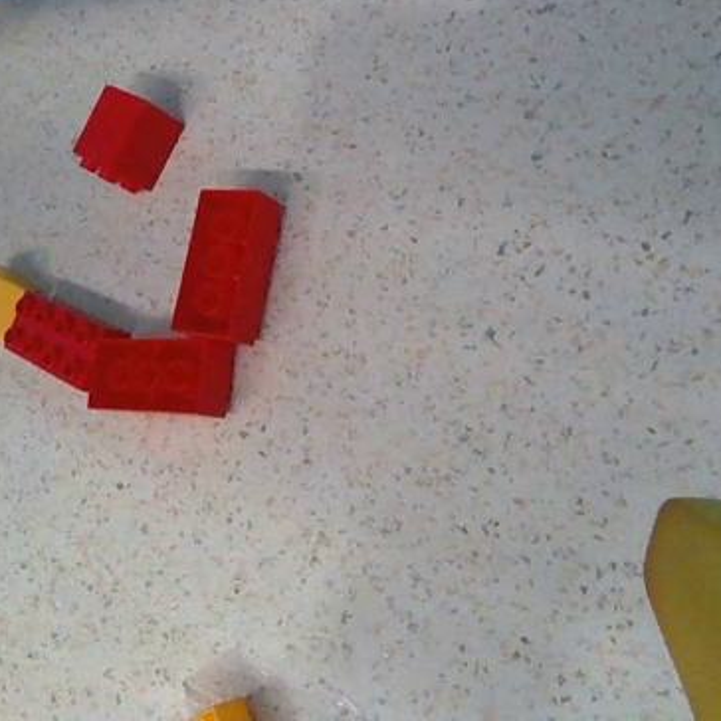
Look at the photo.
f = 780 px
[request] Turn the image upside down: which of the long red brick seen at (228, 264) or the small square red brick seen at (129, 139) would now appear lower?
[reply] The small square red brick.
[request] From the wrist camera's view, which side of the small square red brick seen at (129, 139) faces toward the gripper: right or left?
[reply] Right.
